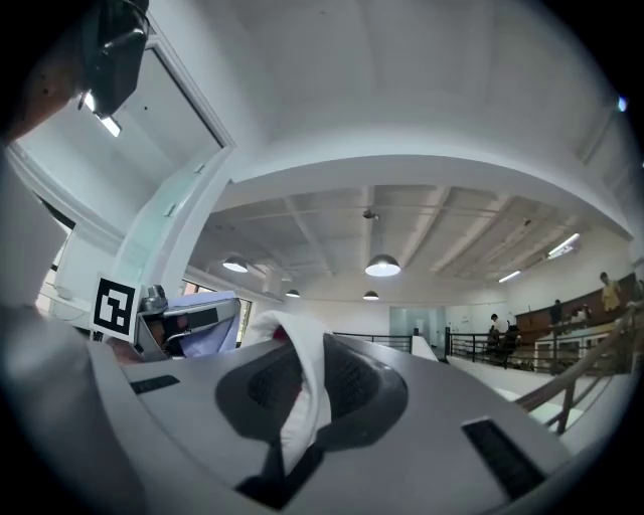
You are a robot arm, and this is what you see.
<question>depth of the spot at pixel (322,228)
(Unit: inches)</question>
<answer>156 inches</answer>
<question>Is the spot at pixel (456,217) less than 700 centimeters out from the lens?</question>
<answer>yes</answer>
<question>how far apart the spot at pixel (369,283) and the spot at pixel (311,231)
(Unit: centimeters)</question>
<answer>341 centimeters</answer>
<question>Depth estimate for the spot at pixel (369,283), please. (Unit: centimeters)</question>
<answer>601 centimeters</answer>
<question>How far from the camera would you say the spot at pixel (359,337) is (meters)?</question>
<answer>5.38 meters</answer>
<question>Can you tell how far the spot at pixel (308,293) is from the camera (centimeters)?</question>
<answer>639 centimeters</answer>
